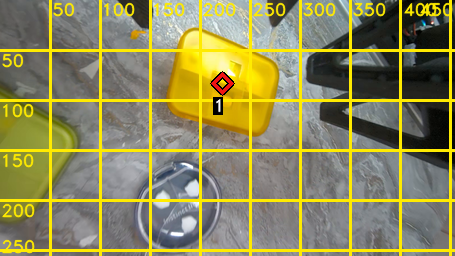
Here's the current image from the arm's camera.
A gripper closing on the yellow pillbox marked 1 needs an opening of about 9 centimetres.
